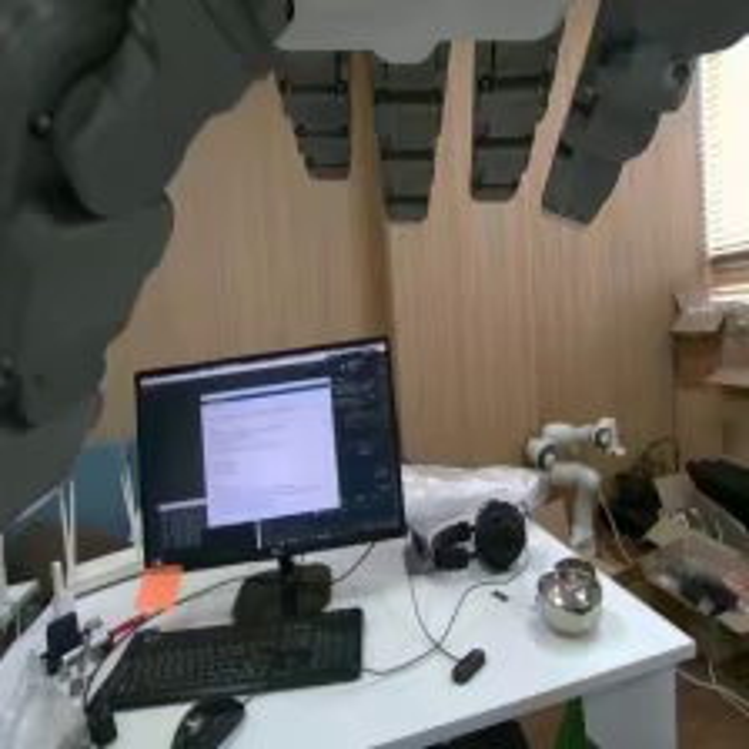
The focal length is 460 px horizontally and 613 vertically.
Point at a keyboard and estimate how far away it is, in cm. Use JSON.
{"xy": [158, 667], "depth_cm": 79.4}
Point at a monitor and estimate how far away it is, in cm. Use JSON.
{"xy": [269, 456], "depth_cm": 97.2}
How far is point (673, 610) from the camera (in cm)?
196.5
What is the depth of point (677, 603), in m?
1.952
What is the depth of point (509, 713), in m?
0.670
